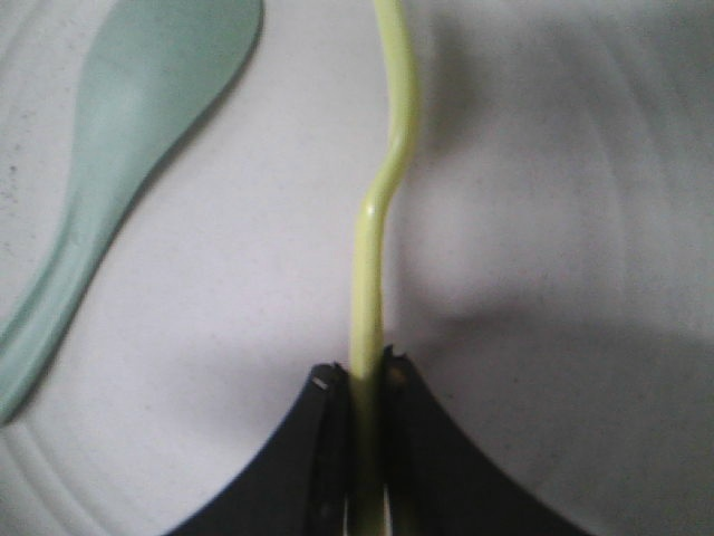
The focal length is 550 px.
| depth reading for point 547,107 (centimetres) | 12.6 |
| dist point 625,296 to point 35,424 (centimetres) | 15.9 |
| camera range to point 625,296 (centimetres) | 12.3 |
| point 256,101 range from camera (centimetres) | 13.9 |
